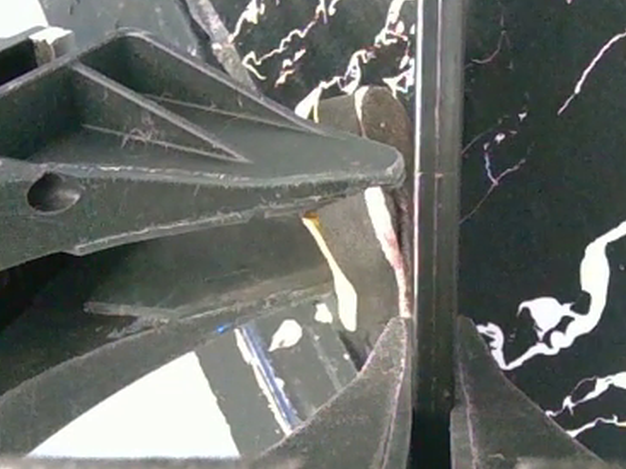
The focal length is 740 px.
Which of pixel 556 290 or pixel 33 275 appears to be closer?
pixel 33 275

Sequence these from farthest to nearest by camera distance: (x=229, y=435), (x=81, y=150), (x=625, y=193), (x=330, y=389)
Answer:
(x=229, y=435), (x=330, y=389), (x=625, y=193), (x=81, y=150)

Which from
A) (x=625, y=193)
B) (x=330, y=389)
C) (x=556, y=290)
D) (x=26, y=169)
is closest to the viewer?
(x=26, y=169)

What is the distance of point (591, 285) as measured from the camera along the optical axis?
0.25 m

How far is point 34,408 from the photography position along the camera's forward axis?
0.563 feet

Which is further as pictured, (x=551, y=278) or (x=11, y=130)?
(x=551, y=278)

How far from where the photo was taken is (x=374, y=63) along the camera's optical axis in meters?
0.33

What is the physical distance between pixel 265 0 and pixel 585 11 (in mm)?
182

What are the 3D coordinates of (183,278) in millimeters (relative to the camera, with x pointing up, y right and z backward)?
(-11, -31, -194)

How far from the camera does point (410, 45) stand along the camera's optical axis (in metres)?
0.31

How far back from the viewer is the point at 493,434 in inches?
3.27

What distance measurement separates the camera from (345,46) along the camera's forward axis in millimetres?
337

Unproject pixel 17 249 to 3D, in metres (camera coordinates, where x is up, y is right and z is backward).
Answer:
(-0.003, -0.055, -0.153)

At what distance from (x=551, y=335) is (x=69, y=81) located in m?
0.18

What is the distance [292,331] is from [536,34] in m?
0.20

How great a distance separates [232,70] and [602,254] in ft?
0.76

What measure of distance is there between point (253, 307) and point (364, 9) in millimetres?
185

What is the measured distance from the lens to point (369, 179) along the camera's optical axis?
0.18 metres

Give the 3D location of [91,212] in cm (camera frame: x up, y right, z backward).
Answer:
(0.4, -4.3, -15.8)

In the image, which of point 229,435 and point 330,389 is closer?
point 330,389

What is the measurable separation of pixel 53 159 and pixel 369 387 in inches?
4.13

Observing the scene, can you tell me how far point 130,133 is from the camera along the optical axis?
0.18 m

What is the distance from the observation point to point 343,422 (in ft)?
0.30
